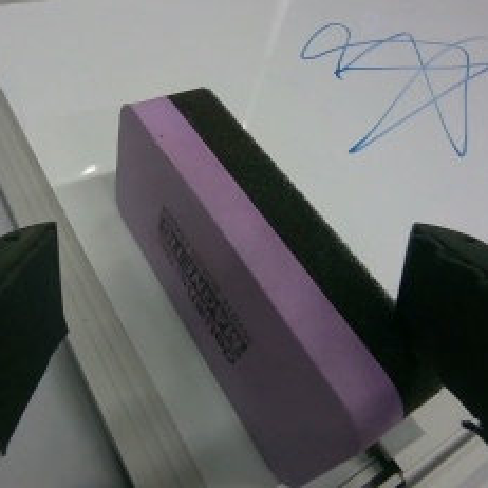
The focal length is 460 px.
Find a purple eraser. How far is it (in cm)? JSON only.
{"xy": [305, 381], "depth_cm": 10.1}
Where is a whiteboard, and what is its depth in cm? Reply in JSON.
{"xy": [429, 98], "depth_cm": 25.7}
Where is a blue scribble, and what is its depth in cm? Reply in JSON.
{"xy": [328, 43], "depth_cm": 27.6}
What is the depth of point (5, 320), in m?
0.073
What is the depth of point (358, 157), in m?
0.217
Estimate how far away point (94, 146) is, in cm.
19.5
